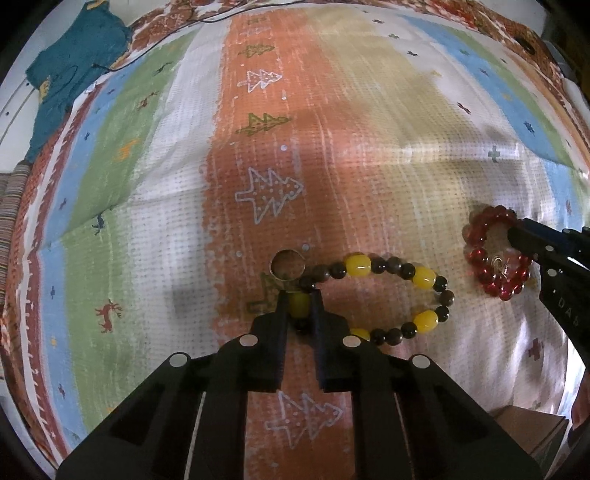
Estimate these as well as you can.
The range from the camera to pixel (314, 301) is 10.5 centimetres.
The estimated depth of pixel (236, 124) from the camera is 15.7 centimetres.
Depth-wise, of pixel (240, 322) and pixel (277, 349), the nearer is pixel (277, 349).
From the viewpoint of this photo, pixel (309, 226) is 13.0 centimetres away.
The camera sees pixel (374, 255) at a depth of 12.3 centimetres.
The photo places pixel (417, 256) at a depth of 12.1 centimetres.
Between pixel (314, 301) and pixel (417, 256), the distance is 6.8 centimetres.
